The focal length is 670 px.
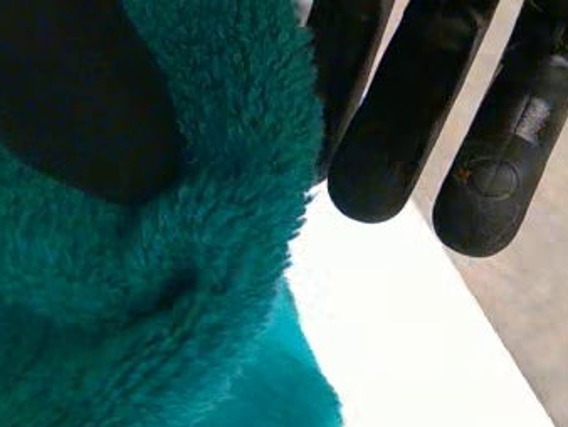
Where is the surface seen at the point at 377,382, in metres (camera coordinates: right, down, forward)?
(0.062, 0.112, 0.438)

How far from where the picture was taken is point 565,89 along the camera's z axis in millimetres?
121

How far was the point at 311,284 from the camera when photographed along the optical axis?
1.508 ft

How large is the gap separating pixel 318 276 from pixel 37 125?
41.3cm

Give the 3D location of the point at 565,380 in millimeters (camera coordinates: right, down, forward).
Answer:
(281, 167, 657)

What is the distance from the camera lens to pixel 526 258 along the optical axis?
70.7cm

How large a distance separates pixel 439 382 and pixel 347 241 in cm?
13.6

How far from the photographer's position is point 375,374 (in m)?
0.44

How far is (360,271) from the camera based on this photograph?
1.772ft

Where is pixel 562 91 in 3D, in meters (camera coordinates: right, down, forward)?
(0.050, -0.022, 0.120)

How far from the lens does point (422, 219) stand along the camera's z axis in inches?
30.82

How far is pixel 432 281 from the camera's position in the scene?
2.177 ft

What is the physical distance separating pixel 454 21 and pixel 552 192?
24.60 inches

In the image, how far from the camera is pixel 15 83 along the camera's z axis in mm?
67

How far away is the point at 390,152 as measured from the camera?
0.13 metres
